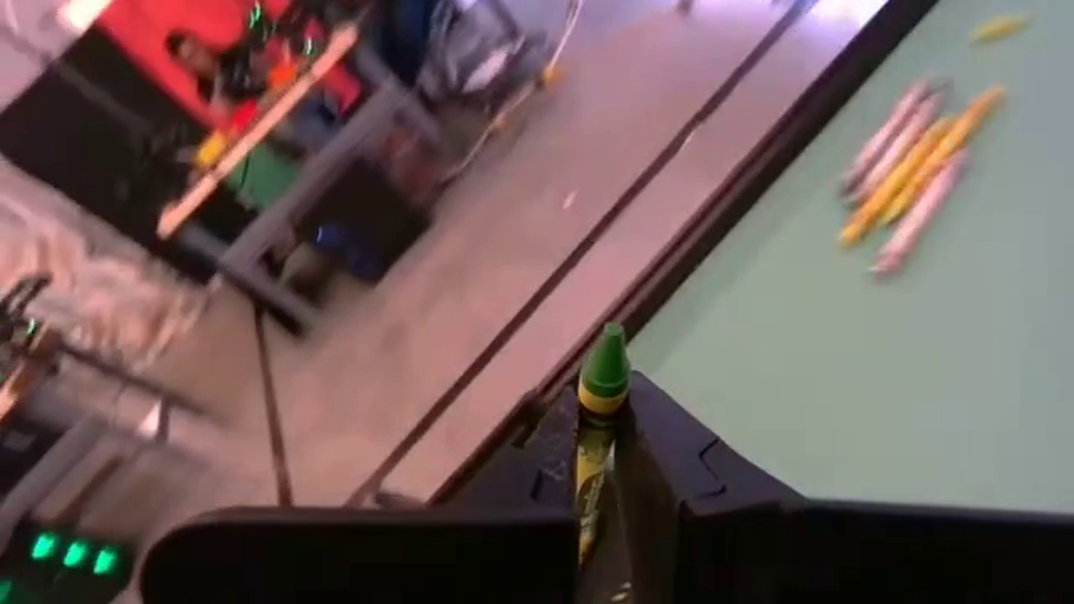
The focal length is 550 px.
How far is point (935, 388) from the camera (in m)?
0.225
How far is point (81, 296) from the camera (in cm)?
259.8
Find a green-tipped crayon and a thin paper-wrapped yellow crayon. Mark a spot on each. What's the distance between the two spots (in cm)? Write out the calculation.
Green-tipped crayon: at (606, 369), depth ≈ 9.3 cm
Thin paper-wrapped yellow crayon: at (870, 208), depth ≈ 29.2 cm
Gap across the image ≈ 17.9 cm
Depth gap = 29.2 − 9.3 = 19.9 cm
Distance = √(gap across the image² + depth gap²) = √(17.9² + 19.9²) = 26.8 cm
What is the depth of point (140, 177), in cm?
236.7
